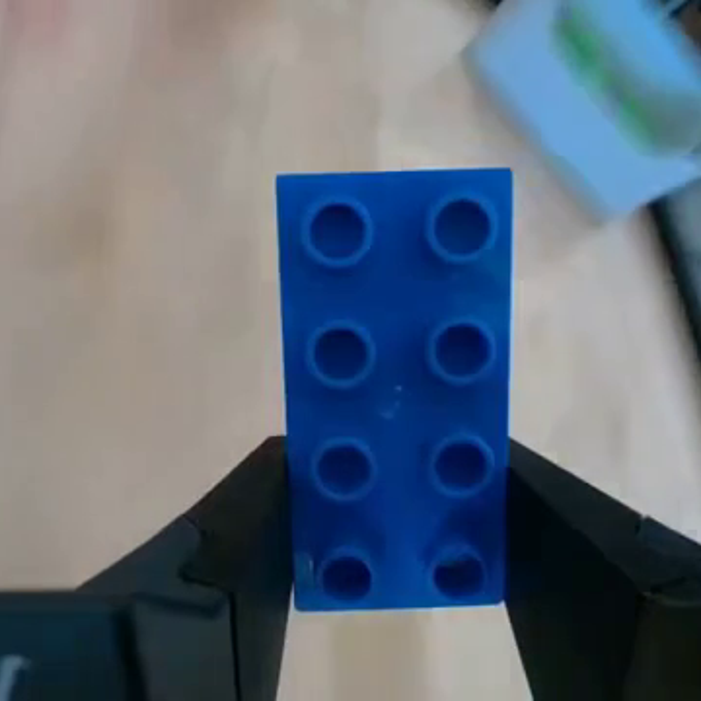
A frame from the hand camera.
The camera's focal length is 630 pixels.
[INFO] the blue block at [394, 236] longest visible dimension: 6 centimeters.
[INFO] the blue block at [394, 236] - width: 3 centimeters.
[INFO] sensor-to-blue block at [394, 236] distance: 8 centimeters.
